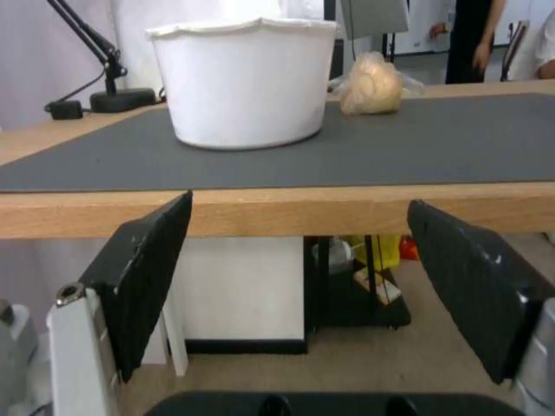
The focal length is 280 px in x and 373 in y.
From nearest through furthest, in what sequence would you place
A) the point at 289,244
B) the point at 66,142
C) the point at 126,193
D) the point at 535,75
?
the point at 126,193
the point at 66,142
the point at 289,244
the point at 535,75

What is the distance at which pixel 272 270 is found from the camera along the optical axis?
3.404 ft

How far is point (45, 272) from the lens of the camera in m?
1.061

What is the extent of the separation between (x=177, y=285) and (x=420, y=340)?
3.245 ft

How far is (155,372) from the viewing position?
109.3cm

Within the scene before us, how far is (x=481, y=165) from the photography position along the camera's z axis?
0.243 metres

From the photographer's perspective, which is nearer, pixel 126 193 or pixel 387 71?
pixel 126 193

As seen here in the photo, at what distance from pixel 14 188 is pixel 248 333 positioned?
96.6 cm

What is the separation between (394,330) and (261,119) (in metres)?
1.139

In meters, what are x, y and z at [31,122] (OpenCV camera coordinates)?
(-0.757, -0.199, 0.855)

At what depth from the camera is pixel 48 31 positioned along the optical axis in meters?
0.784

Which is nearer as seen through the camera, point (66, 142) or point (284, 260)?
point (66, 142)

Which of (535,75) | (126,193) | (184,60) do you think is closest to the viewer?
(126,193)

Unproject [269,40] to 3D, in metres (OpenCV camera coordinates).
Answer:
(-0.007, -0.117, 0.261)

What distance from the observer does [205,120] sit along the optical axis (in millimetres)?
295

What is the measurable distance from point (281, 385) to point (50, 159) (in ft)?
3.029

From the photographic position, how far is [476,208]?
0.202 metres

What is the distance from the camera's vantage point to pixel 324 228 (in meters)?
0.212

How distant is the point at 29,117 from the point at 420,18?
2.915 metres

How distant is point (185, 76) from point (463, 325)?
0.277 metres

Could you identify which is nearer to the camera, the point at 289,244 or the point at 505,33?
the point at 289,244

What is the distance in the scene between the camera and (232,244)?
1.012m

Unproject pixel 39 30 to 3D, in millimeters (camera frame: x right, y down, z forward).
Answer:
(-672, -378, 785)
